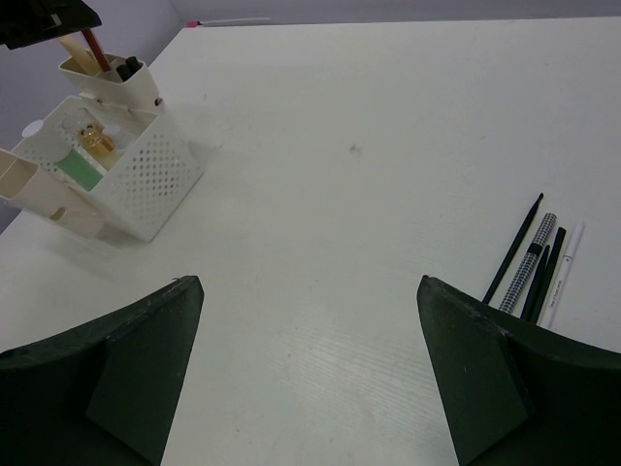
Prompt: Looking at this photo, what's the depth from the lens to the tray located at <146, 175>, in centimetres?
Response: 43.3 centimetres.

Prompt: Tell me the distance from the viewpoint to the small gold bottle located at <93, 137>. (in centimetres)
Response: 44.9 centimetres.

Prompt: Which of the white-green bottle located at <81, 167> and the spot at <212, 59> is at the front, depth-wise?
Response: The white-green bottle located at <81, 167>.

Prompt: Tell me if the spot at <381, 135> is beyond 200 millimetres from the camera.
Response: Yes.

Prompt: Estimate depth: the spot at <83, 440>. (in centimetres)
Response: 7.4 centimetres.

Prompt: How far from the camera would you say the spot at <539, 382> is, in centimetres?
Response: 6.8 centimetres.

